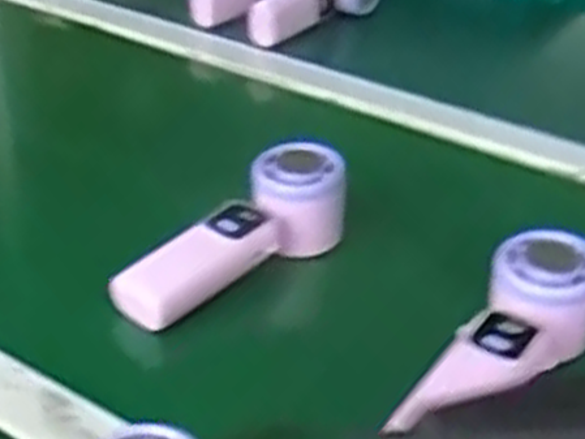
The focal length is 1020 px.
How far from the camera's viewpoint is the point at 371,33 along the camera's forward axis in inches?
47.12

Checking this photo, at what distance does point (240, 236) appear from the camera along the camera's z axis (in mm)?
615

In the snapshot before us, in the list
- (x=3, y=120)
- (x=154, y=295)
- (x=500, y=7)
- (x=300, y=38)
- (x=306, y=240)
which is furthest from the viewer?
(x=3, y=120)

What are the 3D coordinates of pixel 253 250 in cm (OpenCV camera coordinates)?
(-2.4, 1.9, 61.4)

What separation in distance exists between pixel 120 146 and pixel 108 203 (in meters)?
0.09

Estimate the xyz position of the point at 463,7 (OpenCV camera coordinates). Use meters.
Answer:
(0.193, -0.241, 1.178)

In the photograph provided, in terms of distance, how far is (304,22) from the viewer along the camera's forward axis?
0.98 metres

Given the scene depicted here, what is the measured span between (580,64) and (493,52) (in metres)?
0.10

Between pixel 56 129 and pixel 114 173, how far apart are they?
0.09 metres

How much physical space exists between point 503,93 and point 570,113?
0.260ft

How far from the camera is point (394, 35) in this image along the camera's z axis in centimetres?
120.0

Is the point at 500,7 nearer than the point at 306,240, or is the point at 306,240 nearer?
the point at 306,240

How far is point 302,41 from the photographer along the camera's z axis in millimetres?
1008

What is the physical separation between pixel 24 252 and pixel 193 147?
26.6cm

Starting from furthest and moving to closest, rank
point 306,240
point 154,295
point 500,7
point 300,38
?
point 500,7
point 300,38
point 306,240
point 154,295

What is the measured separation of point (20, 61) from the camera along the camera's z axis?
121.0cm

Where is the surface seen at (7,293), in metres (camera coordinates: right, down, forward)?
(-0.384, 0.100, 1.361)

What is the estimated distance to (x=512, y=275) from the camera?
1.870 ft

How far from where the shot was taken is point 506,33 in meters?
1.19

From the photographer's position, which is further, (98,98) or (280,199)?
(98,98)

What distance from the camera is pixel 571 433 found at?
283mm

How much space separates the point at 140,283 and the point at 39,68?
2.303 feet
